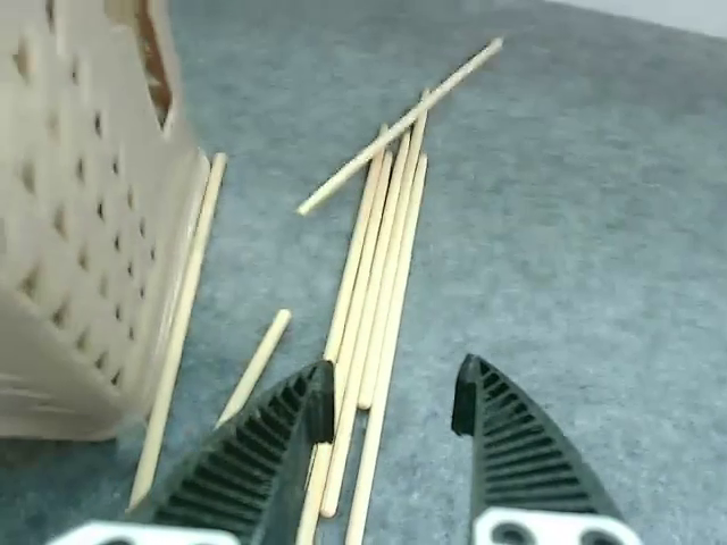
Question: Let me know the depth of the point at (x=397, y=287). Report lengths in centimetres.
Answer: 21.6 cm.

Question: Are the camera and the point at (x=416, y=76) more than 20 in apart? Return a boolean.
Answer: False

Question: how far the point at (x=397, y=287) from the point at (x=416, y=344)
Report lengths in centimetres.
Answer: 2.5 cm.

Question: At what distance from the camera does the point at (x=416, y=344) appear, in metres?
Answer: 0.211 m.

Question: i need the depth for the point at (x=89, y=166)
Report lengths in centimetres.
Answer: 13.6 cm.

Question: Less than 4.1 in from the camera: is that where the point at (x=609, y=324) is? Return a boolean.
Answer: False

